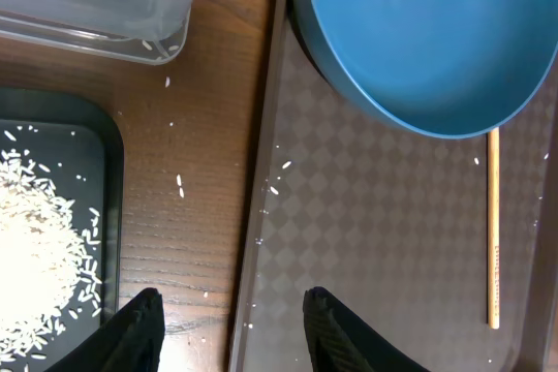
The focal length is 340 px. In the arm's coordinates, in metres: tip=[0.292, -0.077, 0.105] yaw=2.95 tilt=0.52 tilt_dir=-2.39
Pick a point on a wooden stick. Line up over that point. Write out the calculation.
Wooden stick: at (491, 153)
Spot straight below the gripper: (167, 233)
Gap right in the image: about 0.264 m
Gap up in the image: about 0.056 m
Image right, in the arm's axes = (cos(yaw), sin(yaw)) = (cos(2.95), sin(2.95)) = (-0.982, 0.190)
Image up, in the arm's axes = (-sin(yaw), cos(yaw)) = (-0.190, -0.982)
Move = gap right * image right + gap up * image up = 0.264 * (-0.982, 0.190) + 0.056 * (-0.190, -0.982) = (-0.270, -0.005) m
New position = tip + move = (0.292, -0.077) + (-0.270, -0.005) = (0.022, -0.082) m
Distance to move = sqrt((-0.270)^2 + (-0.005)^2) = 0.270 m
Lined up before moving (within 0.02 m)? 0.270 >= 0.02, so no
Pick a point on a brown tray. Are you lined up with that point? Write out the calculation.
Brown tray: at (369, 222)
Spot straight below the gripper: (167, 233)
Gap right in the image: about 0.146 m
Gap up in the image: about 0.002 m
Image right, in the arm's axes = (cos(yaw), sin(yaw)) = (cos(2.95), sin(2.95)) = (-0.982, 0.190)
Image up, in the arm's axes = (-sin(yaw), cos(yaw)) = (-0.190, -0.982)
Move = gap right * image right + gap up * image up = 0.146 * (-0.982, 0.190) + 0.002 * (-0.190, -0.982) = (-0.144, 0.026) m
New position = tip + move = (0.292, -0.077) + (-0.144, 0.026) = (0.148, -0.051) m
Distance to move = sqrt((-0.144)^2 + 0.026^2) = 0.146 m
Lined up (within 0.02 m)? 0.146 >= 0.02, so no
